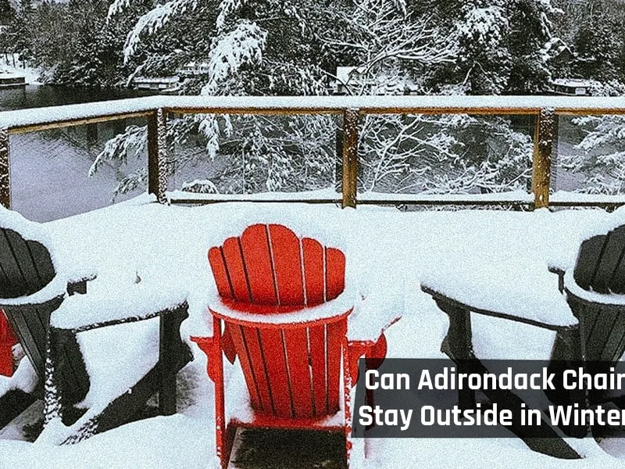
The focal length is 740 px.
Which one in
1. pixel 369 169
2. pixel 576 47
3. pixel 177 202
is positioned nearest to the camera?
pixel 177 202

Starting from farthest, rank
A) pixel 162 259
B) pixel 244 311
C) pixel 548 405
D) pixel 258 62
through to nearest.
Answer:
pixel 258 62 → pixel 162 259 → pixel 548 405 → pixel 244 311

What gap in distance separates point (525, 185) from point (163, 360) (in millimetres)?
9039

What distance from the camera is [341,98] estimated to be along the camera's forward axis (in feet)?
18.6

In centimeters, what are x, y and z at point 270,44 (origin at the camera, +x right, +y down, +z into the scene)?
(-54, -245, 952)

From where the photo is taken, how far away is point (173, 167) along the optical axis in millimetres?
9411

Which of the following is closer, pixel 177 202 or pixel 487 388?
pixel 487 388

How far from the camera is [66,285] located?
246 cm

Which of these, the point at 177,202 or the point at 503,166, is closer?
the point at 177,202

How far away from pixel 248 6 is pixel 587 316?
7573 millimetres

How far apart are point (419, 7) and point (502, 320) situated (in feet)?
29.9

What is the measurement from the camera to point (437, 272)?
8.47 feet

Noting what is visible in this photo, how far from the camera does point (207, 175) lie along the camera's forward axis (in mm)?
10077

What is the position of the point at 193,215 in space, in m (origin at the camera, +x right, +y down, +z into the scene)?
(-0.95, -0.15, 5.85)

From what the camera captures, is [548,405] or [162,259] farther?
[162,259]

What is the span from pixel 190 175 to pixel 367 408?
790 centimetres

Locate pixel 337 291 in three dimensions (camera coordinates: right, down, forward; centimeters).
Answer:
(7, 17, 215)

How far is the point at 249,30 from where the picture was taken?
896cm

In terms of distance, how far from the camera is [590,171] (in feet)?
37.4

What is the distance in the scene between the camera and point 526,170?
10.2m

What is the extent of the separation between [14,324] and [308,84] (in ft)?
25.3

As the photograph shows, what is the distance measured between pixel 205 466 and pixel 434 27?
9884mm

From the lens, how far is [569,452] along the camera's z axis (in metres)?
2.35
